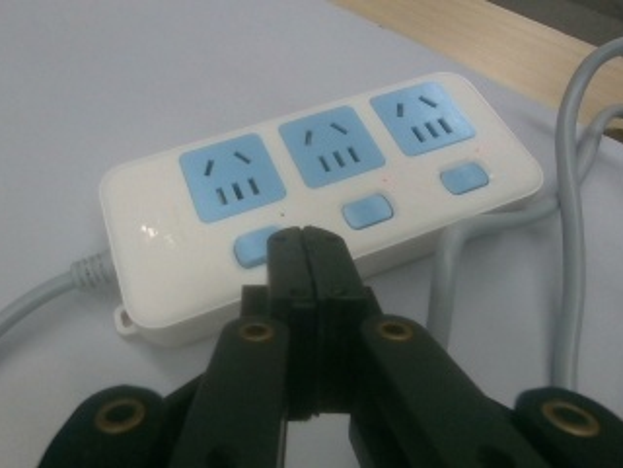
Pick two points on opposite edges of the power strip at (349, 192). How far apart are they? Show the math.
Physical size ≈ 16.4 cm
Edge pixels: (115, 265), (517, 141)
Apparent size = √((517 - 115)² + (265 - 141)²) = 421 px
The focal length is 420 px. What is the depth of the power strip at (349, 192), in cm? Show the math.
Distance from the camera = focal length × physical size / apparent size = 420 × 16.4 / 421 = 16.4 cm
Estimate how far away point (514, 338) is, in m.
0.163
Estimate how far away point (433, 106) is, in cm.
18.0
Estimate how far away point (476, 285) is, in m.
0.173
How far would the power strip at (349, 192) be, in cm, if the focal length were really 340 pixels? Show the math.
Distance from the camera = focal length × physical size / apparent size = 340 × 16.4 / 421 = 13.2 cm
